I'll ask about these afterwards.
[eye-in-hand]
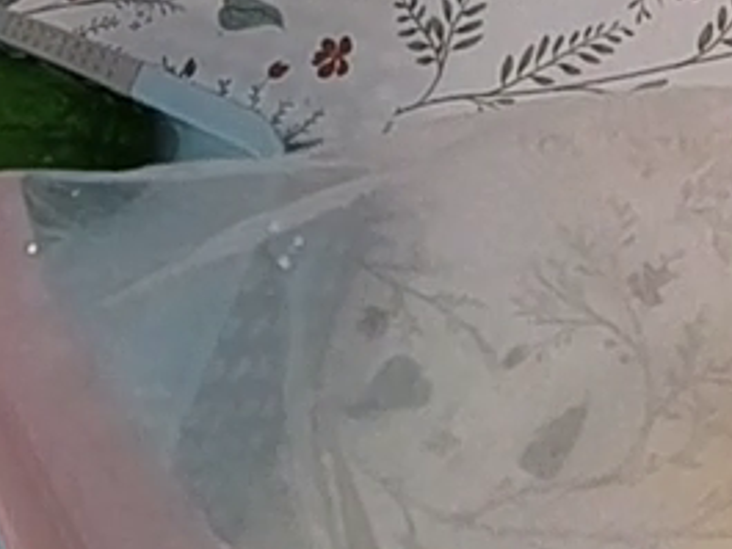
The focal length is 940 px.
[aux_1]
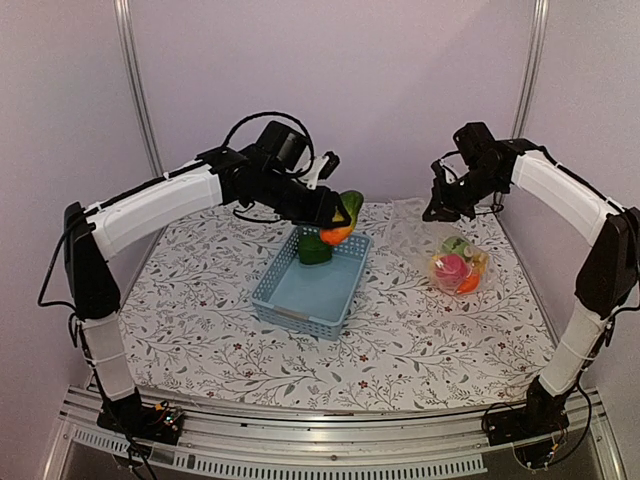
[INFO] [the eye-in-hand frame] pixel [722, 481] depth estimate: 286 mm.
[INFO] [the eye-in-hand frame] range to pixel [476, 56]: 322 mm.
